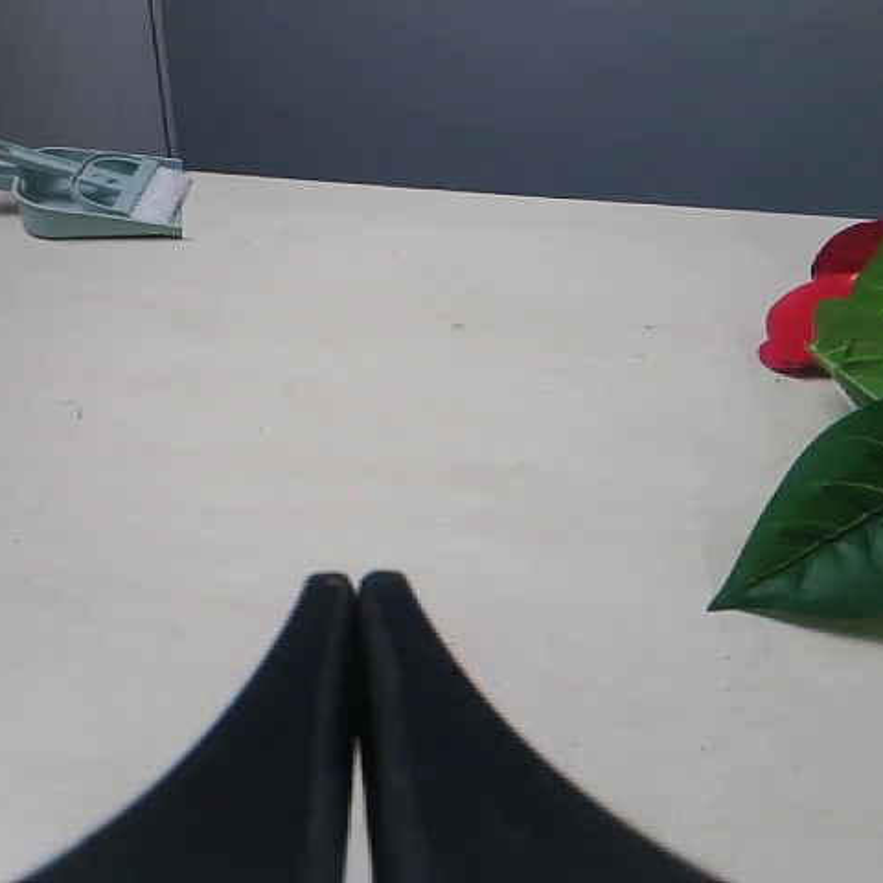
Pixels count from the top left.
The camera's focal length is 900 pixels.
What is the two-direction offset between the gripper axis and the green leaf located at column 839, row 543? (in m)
right: 0.178, then down: 0.093
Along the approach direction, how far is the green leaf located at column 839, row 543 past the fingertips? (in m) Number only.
0.192
